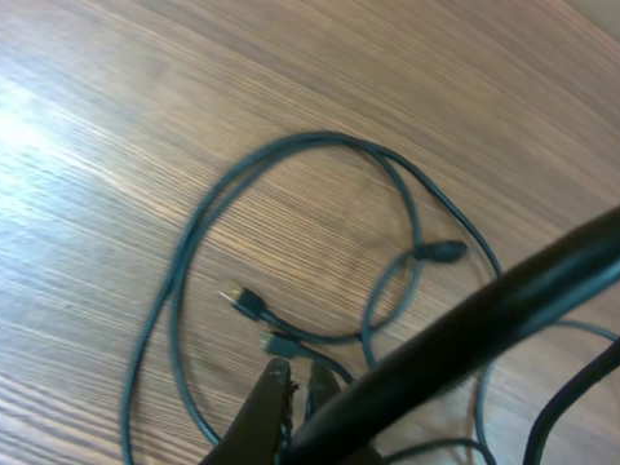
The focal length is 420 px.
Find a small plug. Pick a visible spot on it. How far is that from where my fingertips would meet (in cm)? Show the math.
Where the fingertips would meet: at (297, 381), depth: about 9.5 cm
Small plug: at (247, 302), depth: about 27.9 cm
Ahead = object depth - fingertip depth = 27.9 - 9.5 = 18.4 cm
Right of the fingertips: about -3.5 cm
Down from the fingertips: about 1.2 cm
Total distance = sqrt(ahead^2 + right^2 + down^2) = sqrt(18.4^2 + (-3.5)^2 + 1.2^2) = 18.8 cm
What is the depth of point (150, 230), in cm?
27.4
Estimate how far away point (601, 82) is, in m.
0.421
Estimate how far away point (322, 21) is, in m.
0.336
